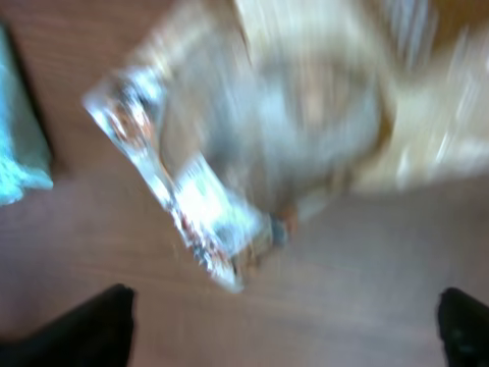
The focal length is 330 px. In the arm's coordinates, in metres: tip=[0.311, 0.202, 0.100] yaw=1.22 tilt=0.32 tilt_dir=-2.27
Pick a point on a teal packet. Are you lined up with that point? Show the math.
Teal packet: pixel (10, 157)
Where the gripper would land: (351, 184)
Error right in the picture ≈ -0.238 m
Error up in the picture ≈ 0.004 m
Picture right, in the arm's axes = (cos(yaw), sin(yaw)) = (cos(1.22), sin(1.22)) = (0.344, 0.939)
Picture up, in the arm's axes = (-sin(yaw), cos(yaw)) = (-0.939, 0.344)
Move = error right × picture right + error up × picture up = -0.238 × (0.344, 0.939) + 0.004 × (-0.939, 0.344) = (-0.086, -0.222) m
Goal = tip + move = (0.311, 0.202) + (-0.086, -0.222) = (0.225, -0.020) m
Length of the move = √((-0.086)² + (-0.222)²) = 0.238 m
Lined up (within 0.02 m)? 0.238 ≥ 0.02, so no
